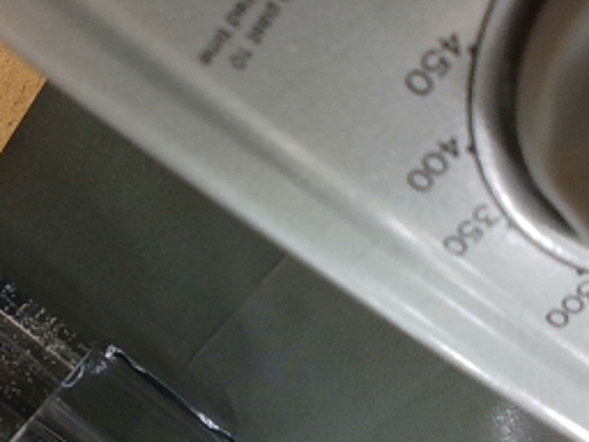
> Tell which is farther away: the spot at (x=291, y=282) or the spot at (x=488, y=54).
spot at (x=291, y=282)
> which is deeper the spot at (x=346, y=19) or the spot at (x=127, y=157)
spot at (x=127, y=157)
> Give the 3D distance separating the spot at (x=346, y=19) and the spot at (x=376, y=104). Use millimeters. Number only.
8
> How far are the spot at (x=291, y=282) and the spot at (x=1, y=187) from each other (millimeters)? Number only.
217
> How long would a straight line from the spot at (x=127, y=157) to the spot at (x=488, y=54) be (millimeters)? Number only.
422
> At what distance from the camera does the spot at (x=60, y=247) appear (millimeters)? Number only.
504
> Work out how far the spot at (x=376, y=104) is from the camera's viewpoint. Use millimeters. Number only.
67
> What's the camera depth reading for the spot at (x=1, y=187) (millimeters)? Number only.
497
